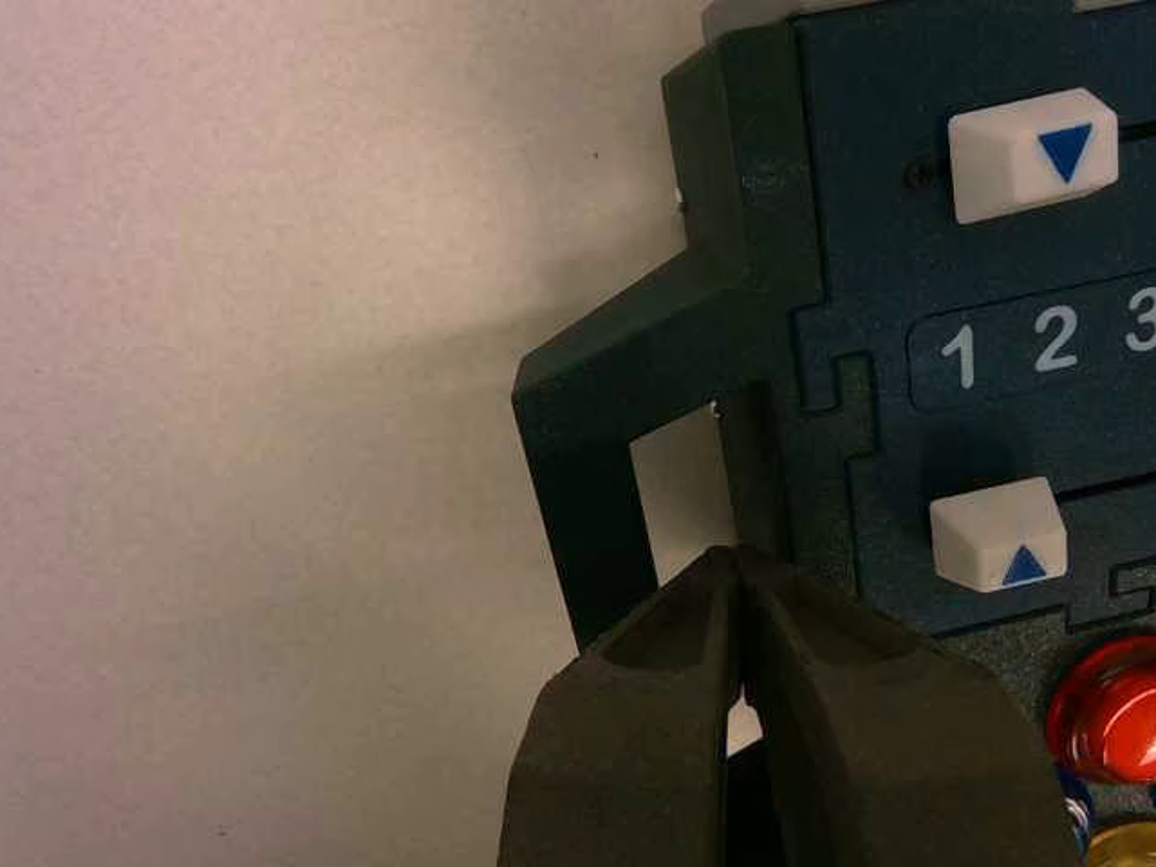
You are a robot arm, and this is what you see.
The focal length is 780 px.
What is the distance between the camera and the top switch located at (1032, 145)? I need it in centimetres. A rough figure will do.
Looks like 9 centimetres.
